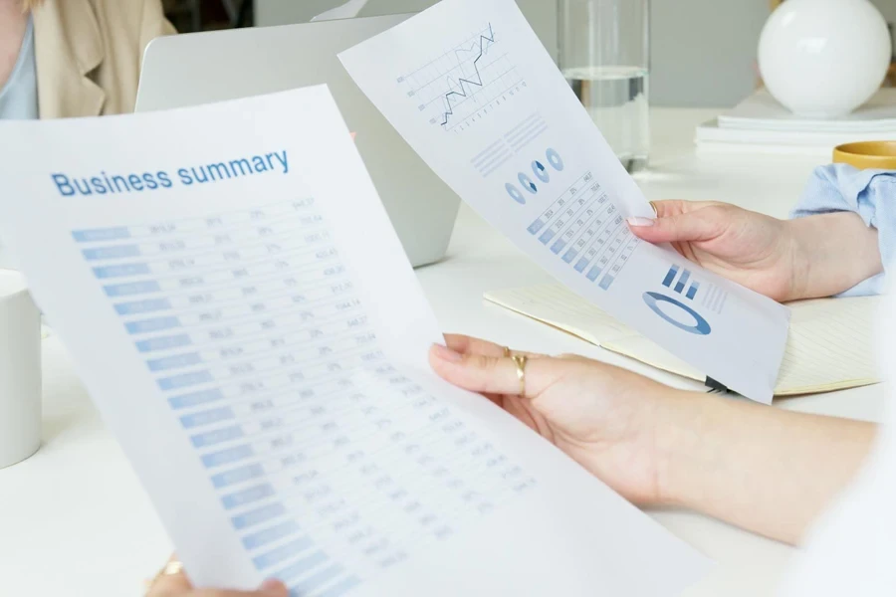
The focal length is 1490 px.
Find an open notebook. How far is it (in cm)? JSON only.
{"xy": [804, 359], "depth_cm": 97.4}
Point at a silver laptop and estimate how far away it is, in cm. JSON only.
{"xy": [307, 68], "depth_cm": 106.1}
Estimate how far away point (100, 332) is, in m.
0.71
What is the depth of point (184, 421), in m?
0.72
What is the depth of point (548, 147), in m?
1.01
